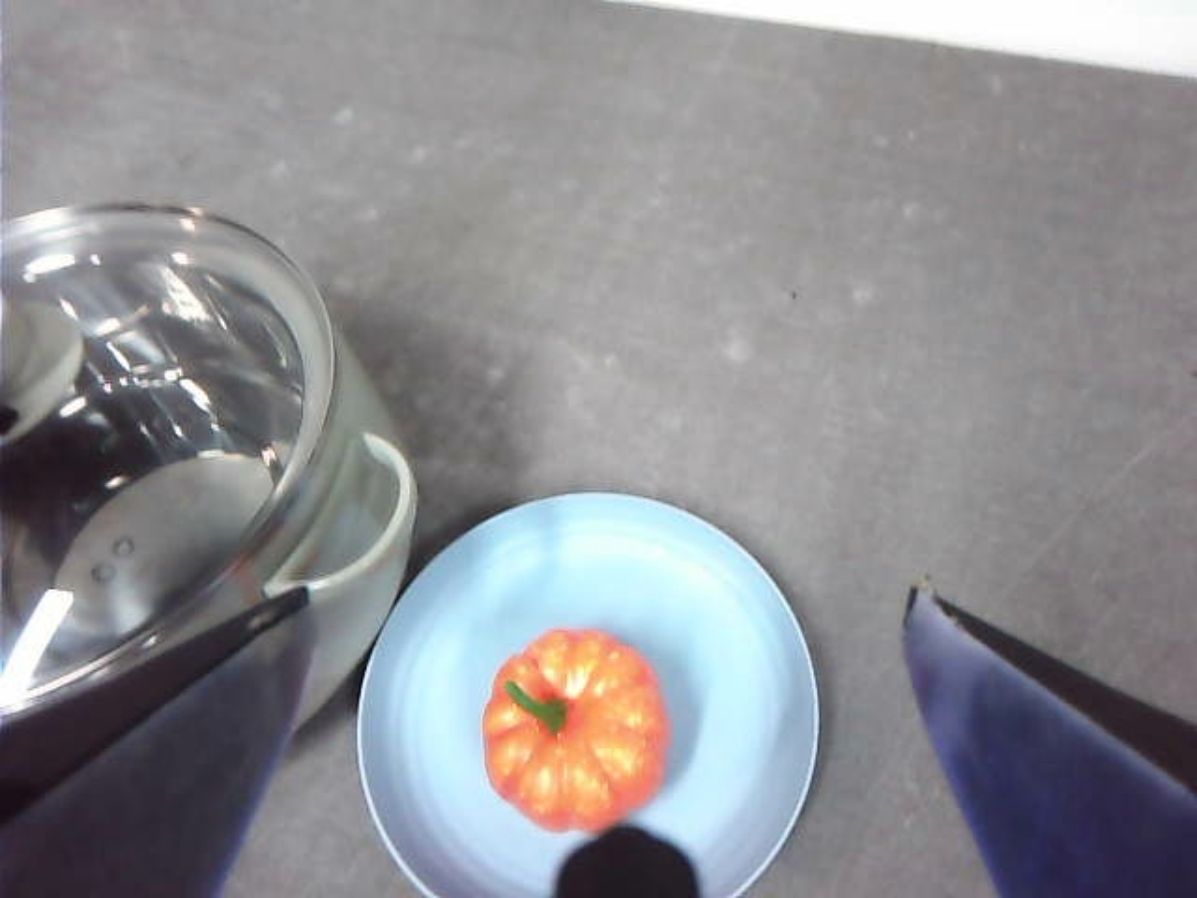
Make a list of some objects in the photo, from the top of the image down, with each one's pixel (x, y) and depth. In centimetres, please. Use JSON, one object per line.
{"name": "light blue plate", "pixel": [732, 659], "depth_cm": 39.4}
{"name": "orange toy pumpkin", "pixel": [576, 724], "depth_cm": 33.1}

